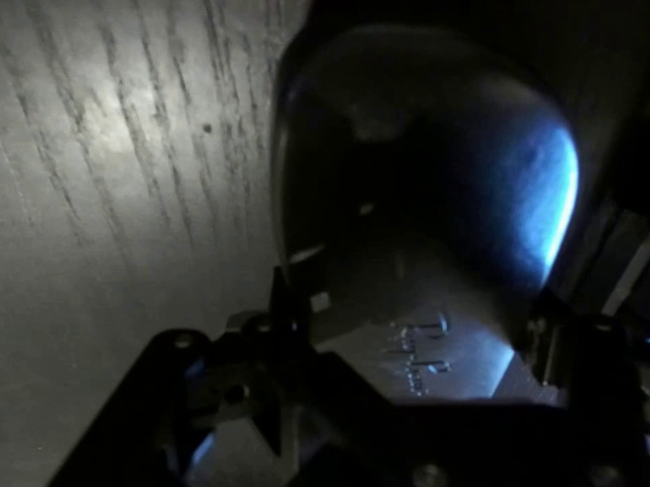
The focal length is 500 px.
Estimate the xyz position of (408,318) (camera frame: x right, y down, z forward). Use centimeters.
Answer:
(2.4, 2.2, 14.6)

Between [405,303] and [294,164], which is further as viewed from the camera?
[405,303]

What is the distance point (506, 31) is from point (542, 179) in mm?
40

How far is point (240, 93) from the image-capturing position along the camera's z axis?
5.56 inches

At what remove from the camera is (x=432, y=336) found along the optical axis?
150 mm

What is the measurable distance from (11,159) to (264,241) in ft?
0.279

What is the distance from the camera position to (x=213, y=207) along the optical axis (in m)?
0.168

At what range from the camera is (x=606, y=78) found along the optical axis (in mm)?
137

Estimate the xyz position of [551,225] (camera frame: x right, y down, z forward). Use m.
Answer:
(0.058, -0.005, 0.130)

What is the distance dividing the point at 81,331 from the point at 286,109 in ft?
0.495

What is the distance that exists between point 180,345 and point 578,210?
0.131 metres

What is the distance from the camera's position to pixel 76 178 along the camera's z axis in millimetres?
160

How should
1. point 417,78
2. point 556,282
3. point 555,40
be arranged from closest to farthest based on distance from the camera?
point 417,78
point 555,40
point 556,282

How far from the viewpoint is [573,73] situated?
13.6 centimetres

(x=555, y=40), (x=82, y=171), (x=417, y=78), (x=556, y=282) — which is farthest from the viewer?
(x=556, y=282)

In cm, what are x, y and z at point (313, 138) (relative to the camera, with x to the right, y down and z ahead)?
(-0.3, -2.5, 11.7)

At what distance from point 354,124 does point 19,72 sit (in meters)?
0.098

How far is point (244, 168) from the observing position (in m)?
0.157

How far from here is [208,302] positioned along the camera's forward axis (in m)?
0.198

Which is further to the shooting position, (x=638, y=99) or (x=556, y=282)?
(x=556, y=282)

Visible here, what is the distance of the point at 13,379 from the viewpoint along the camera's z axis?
0.234m

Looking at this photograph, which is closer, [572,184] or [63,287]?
[572,184]

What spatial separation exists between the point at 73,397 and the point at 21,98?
159 millimetres
